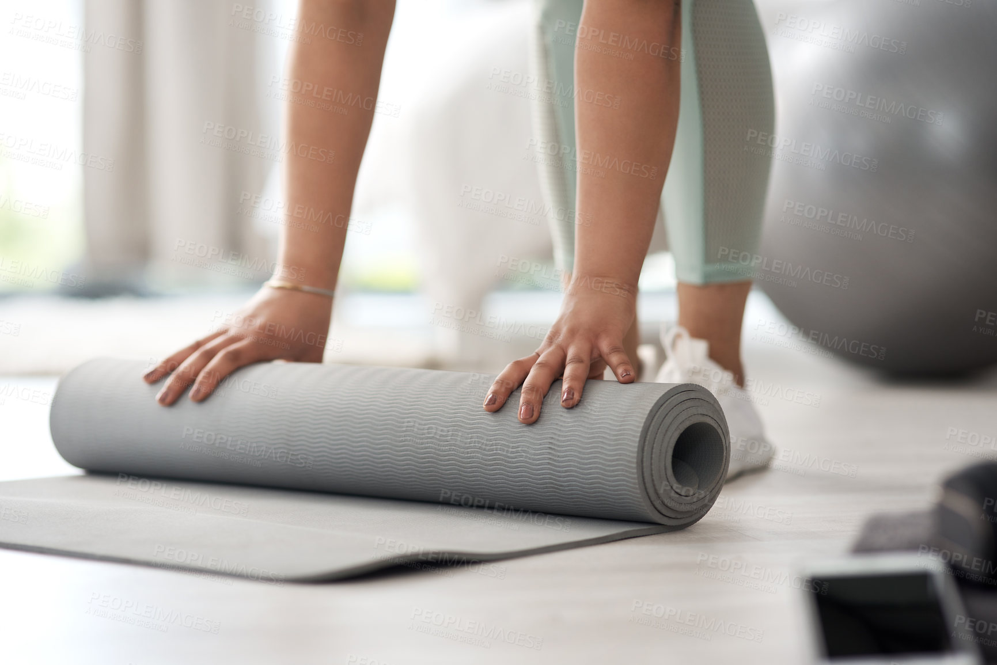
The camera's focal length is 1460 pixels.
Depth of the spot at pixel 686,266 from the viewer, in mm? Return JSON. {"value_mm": 1366}
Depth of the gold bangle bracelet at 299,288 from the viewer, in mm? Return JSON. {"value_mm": 1318}
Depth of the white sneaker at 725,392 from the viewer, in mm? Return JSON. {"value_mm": 1314}
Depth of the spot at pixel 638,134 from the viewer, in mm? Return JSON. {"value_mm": 1190}
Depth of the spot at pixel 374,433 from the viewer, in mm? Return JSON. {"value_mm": 1139}
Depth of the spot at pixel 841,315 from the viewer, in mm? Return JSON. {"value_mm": 1938}
